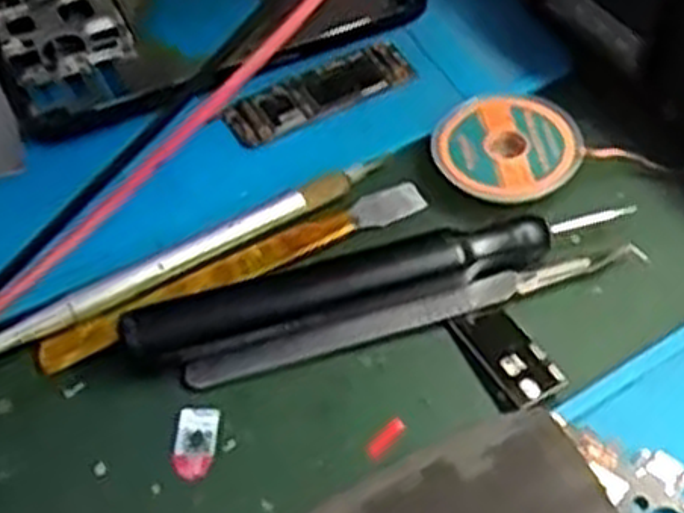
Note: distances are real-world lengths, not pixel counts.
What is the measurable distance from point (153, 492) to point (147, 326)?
0.143ft

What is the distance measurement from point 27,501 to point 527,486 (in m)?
0.13

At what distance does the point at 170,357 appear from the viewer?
0.30 meters

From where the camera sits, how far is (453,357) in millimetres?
307

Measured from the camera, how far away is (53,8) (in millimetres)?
384

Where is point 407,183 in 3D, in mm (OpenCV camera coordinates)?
(21, -23, 344)

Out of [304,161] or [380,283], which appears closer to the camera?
[380,283]

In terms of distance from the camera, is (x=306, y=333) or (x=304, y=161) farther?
(x=304, y=161)

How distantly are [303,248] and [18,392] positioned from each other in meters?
0.09

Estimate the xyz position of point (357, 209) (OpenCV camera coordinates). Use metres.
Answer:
(0.005, -0.014, 0.338)

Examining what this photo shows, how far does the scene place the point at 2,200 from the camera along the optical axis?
341mm

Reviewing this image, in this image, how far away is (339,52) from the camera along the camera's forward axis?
0.37 metres

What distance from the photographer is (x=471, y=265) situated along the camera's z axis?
1.028 ft

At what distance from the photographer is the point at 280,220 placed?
333 mm

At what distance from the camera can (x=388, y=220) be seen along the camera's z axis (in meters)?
0.34

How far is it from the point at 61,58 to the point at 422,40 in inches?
4.70

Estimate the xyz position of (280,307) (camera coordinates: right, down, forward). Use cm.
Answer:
(-1.7, 1.4, 31.0)

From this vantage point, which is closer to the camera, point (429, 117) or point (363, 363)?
point (363, 363)

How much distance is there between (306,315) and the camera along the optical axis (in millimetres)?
311

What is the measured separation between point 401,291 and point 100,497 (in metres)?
0.10

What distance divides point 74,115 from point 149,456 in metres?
0.12
